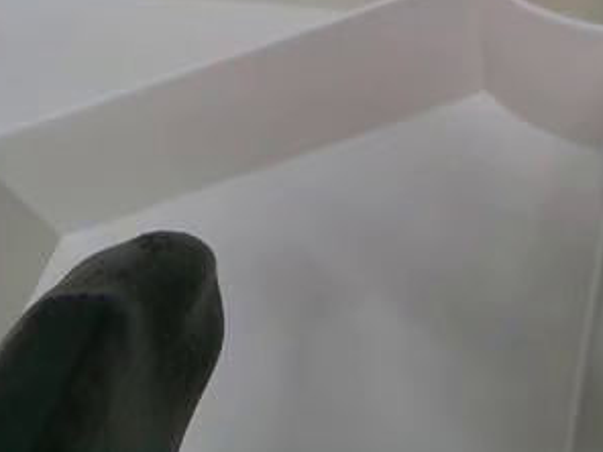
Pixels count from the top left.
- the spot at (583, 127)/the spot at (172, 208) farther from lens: The spot at (172, 208)
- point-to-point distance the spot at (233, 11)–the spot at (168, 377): 146 millimeters
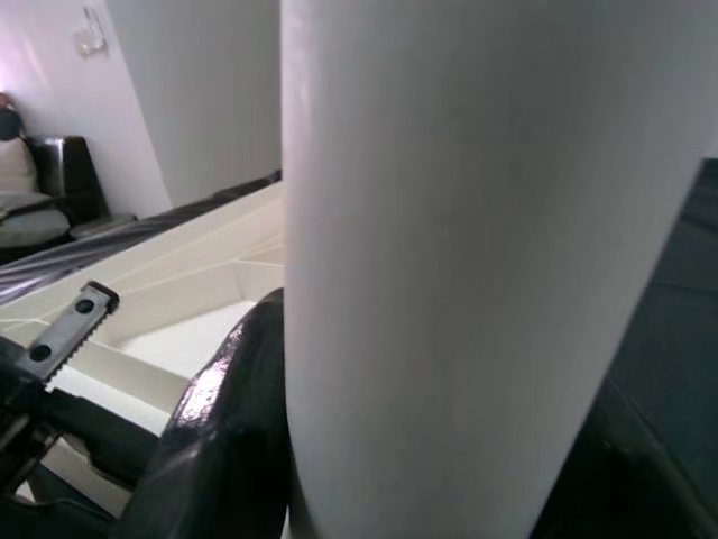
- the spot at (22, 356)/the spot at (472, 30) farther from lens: The spot at (22, 356)
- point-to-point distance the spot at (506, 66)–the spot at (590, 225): 19 millimeters
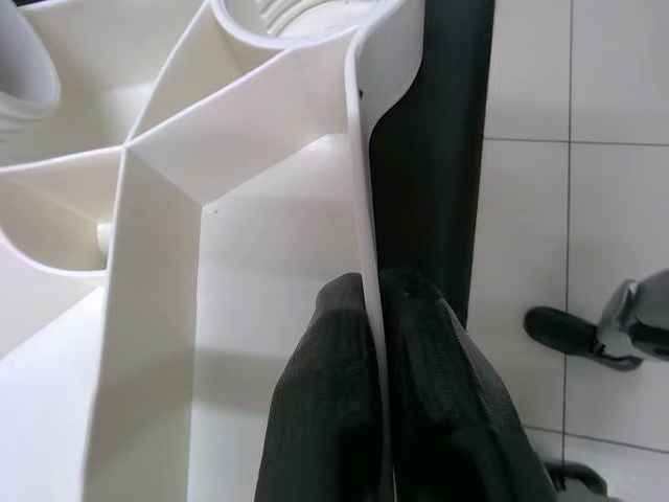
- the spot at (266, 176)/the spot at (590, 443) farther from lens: The spot at (590, 443)
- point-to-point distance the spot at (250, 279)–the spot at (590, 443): 753 millimeters
